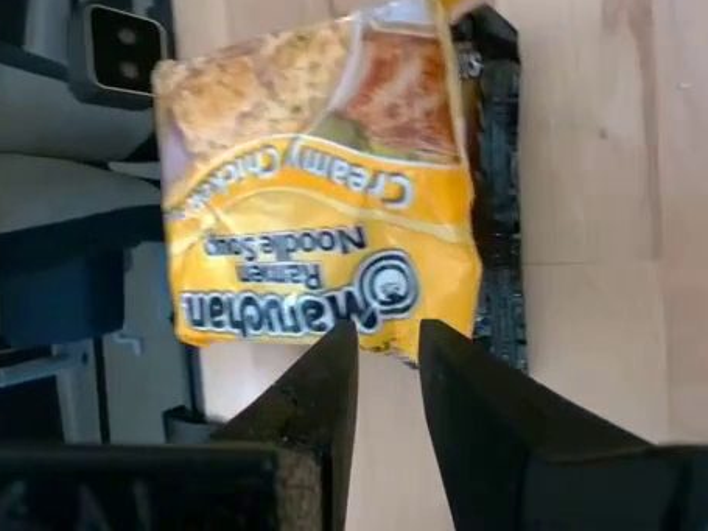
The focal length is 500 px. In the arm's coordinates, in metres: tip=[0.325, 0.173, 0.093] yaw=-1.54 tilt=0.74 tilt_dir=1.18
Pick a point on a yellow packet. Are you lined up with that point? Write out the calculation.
Yellow packet: at (319, 187)
Where the gripper would land, going straight down: (513, 297)
Offset right in the image ~ -0.038 m
Offset up in the image ~ 0.035 m
Image right, in the arm's axes = (cos(yaw), sin(yaw)) = (cos(-1.54), sin(-1.54)) = (0.031, -1.000)
Image up, in the arm's axes = (-sin(yaw), cos(yaw)) = (1.000, 0.031)
Move = offset right * image right + offset up * image up = -0.038 * (0.031, -1.000) + 0.035 * (1.000, 0.031) = (0.034, 0.039) m
New position = tip + move = (0.325, 0.173) + (0.034, 0.039) = (0.359, 0.212) m
Distance to move = sqrt(0.034**2 + 0.039**2) = 0.052 m
Lined up (within 0.02 m)? 0.052 >= 0.02, so no
